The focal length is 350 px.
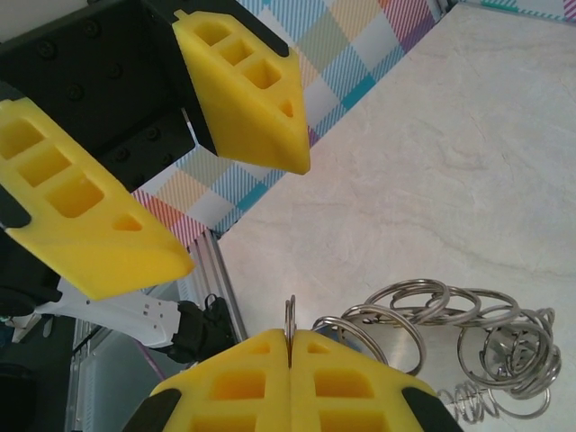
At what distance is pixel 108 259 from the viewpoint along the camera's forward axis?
87 millimetres

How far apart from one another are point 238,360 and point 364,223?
53.1 centimetres

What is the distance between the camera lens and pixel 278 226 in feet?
2.356

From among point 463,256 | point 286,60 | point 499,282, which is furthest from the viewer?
point 463,256

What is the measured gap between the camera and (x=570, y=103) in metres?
0.468

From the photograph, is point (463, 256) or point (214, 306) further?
point (214, 306)

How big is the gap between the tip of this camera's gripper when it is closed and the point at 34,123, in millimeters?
91

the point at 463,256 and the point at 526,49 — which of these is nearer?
the point at 463,256

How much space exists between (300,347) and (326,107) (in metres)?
0.776

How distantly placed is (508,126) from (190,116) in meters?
0.514

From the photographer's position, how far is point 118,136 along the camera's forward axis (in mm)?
143

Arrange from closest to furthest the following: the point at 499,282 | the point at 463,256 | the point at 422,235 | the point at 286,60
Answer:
the point at 286,60 < the point at 499,282 < the point at 463,256 < the point at 422,235

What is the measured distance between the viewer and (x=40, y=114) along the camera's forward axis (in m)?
0.096

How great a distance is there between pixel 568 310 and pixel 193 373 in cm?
44.2

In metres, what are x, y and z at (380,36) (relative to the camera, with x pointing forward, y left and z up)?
(0.743, -0.204, 0.383)

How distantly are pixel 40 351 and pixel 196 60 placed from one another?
356.8cm

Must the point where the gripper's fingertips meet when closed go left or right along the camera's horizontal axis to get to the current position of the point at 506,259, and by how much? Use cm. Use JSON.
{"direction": "right", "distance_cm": 27.1}

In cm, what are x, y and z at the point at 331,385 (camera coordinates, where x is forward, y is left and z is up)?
(7.2, -1.0, -3.5)

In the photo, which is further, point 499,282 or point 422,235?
point 422,235

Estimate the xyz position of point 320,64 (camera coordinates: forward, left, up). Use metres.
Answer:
(0.733, -0.077, 0.318)

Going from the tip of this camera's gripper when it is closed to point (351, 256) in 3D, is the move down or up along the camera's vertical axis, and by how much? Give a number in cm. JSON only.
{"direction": "down", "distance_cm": 2.8}

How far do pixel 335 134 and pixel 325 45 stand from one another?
0.178 metres

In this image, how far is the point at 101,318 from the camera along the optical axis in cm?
45.6

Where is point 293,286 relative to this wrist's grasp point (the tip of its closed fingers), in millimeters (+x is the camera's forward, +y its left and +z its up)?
(528, -16, -87)

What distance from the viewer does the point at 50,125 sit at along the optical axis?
3.72 inches

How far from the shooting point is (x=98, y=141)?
138 millimetres

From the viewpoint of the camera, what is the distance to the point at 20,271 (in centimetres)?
37.1
